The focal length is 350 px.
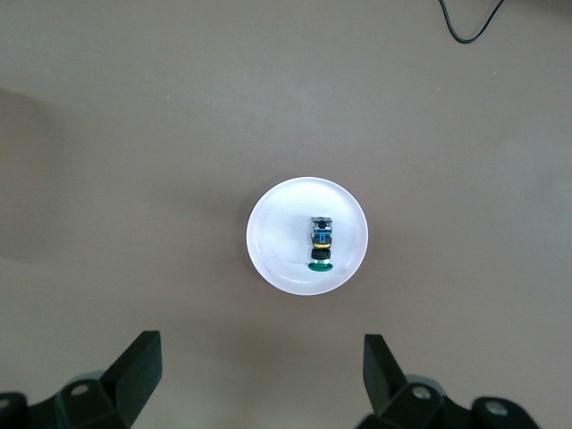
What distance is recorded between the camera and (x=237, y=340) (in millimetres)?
579

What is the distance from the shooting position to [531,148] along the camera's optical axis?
52.8cm

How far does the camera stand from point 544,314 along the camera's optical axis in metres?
0.57

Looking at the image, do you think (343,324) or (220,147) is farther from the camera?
(343,324)

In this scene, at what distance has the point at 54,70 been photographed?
505 mm

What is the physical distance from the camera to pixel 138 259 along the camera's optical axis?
1.819ft

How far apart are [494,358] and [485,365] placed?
1.9cm

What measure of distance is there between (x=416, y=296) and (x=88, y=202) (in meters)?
0.55

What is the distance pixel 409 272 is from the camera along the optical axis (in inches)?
22.07

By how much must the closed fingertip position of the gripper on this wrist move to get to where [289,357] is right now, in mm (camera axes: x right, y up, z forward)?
(12, -181, 421)

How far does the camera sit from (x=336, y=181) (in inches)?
21.07

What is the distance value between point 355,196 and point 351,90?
0.16 m

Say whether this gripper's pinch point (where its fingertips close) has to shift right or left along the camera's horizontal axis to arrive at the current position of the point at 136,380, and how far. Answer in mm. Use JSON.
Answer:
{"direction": "left", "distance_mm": 45}

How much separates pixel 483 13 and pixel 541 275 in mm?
419

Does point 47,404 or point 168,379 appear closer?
point 47,404

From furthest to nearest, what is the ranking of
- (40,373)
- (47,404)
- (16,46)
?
1. (40,373)
2. (16,46)
3. (47,404)

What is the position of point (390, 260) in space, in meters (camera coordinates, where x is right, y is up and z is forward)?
(0.164, -0.072, 0.557)

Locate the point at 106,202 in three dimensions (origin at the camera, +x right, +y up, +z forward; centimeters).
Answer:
(-28.4, 2.1, 53.8)

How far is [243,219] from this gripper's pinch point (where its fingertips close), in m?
0.39

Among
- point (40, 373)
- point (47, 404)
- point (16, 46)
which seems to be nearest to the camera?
point (47, 404)

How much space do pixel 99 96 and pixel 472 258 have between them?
632 millimetres

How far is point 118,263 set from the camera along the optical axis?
0.56 meters

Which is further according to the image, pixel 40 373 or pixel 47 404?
pixel 40 373

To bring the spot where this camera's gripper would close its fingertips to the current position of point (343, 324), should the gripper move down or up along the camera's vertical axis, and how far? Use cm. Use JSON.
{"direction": "down", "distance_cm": 12.2}

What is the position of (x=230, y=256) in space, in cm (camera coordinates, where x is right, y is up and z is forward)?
(-9.3, -6.4, 55.4)

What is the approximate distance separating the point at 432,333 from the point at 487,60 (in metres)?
0.44

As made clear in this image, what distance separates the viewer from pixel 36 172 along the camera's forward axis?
0.53 metres
